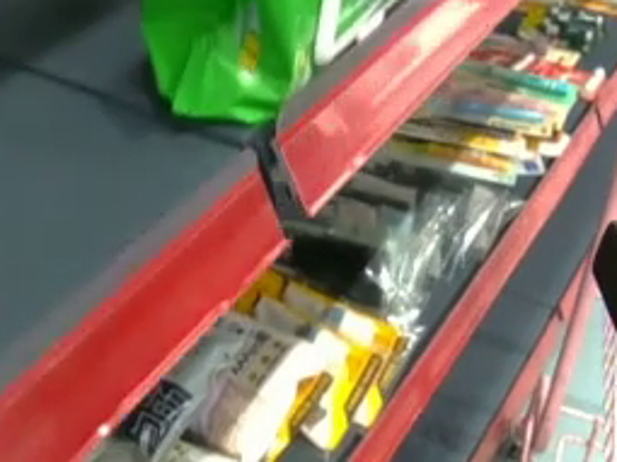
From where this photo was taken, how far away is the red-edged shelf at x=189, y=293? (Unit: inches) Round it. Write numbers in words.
Twelve inches.

